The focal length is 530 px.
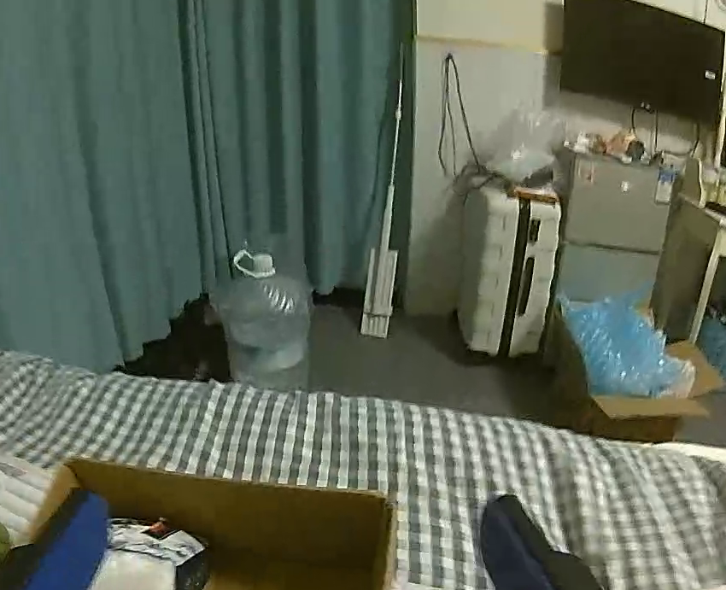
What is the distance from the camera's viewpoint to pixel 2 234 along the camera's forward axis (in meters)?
1.038

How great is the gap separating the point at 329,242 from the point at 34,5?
150.5 cm

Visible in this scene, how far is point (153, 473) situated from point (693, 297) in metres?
2.051

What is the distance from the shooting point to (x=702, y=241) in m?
1.690

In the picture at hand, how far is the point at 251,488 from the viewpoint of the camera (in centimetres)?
29.3

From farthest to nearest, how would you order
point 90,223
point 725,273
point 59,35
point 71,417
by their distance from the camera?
point 725,273 > point 90,223 > point 59,35 > point 71,417

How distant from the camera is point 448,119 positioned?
197.5cm

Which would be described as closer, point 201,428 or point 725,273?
point 201,428

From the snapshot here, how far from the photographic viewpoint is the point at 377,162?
211.8 cm

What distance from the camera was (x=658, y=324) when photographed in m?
1.946

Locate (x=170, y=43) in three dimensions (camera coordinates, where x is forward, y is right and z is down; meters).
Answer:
(1.796, -0.712, -1.004)

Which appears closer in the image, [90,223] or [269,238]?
[90,223]

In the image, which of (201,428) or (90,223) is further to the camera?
(90,223)

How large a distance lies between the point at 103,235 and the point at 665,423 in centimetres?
181.6

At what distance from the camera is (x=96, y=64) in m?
1.338

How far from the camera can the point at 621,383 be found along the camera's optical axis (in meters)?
1.374

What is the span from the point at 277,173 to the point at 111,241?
2.745 ft

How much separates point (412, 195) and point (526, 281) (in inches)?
24.38

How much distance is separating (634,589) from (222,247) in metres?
2.166

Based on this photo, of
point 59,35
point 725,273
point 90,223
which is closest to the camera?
point 59,35

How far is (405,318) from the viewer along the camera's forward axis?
2.229 m

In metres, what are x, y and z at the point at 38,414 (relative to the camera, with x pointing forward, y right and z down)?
(0.499, -0.362, 0.129)

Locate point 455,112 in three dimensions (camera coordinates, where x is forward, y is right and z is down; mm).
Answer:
(1958, 373, -715)
